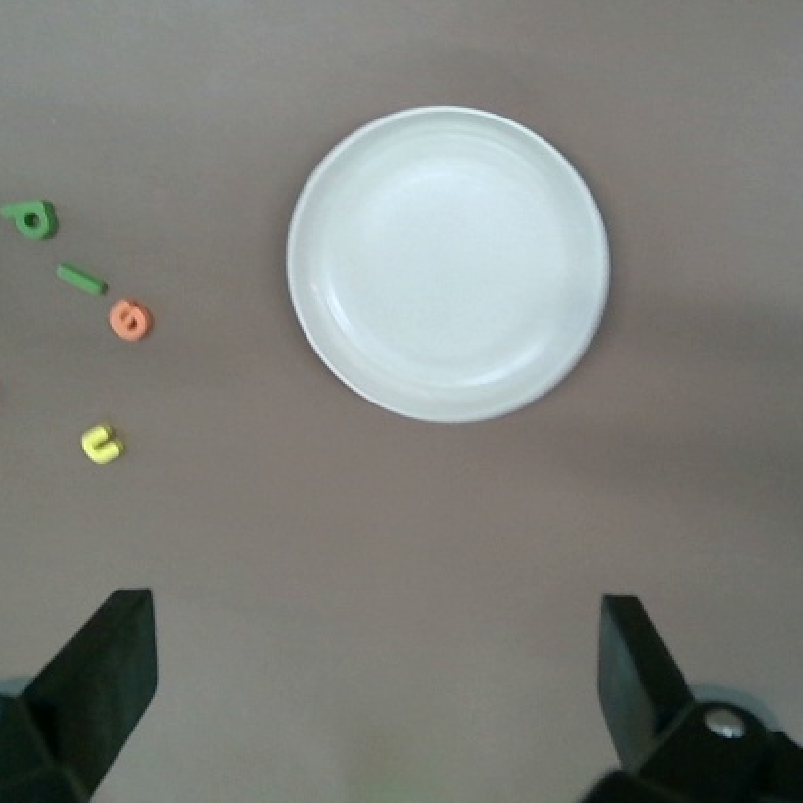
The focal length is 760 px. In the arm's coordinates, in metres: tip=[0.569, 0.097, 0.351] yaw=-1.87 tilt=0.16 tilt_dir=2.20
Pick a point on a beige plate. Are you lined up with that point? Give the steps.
Beige plate: at (449, 267)
Spot straight below the gripper: (462, 300)
Gap right in the picture: about -0.008 m
Gap up in the picture: about 0.022 m
Picture right, in the arm's axes = (cos(yaw), sin(yaw)) = (cos(-1.87), sin(-1.87)) = (-0.295, -0.956)
Picture up, in the arm's axes = (-sin(yaw), cos(yaw)) = (0.956, -0.295)
Move = gap right * picture right + gap up * picture up = -0.008 * (-0.295, -0.956) + 0.022 * (0.956, -0.295) = (0.023, 0.001) m
Target = tip + move = (0.569, 0.097) + (0.023, 0.001) = (0.592, 0.098) m
Distance to move = sqrt(0.023^2 + 0.001^2) = 0.023 m
Lined up (within 0.02 m)? 0.023 >= 0.02, so no
